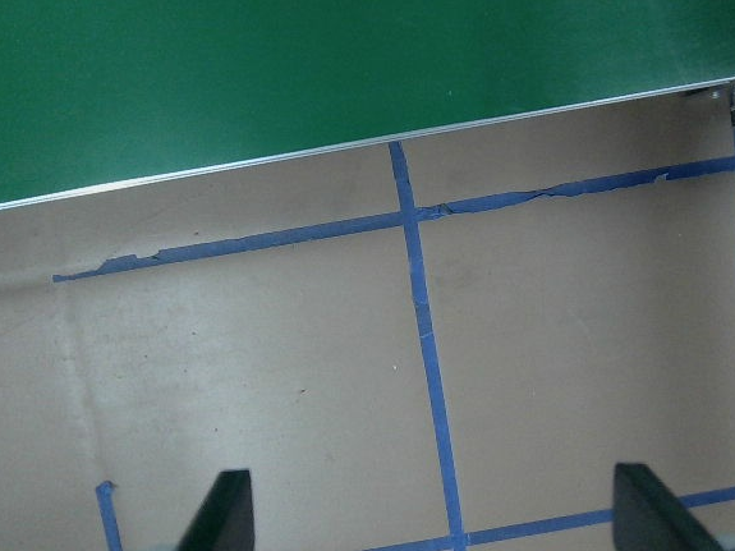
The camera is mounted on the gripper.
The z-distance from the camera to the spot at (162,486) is 440 millimetres.
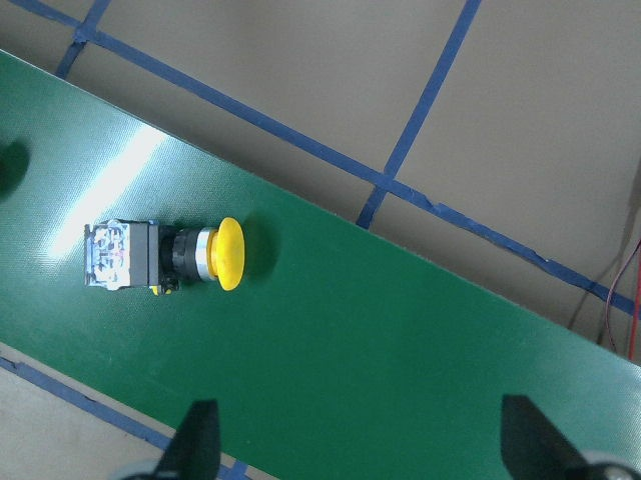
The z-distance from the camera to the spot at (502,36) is 336 millimetres.
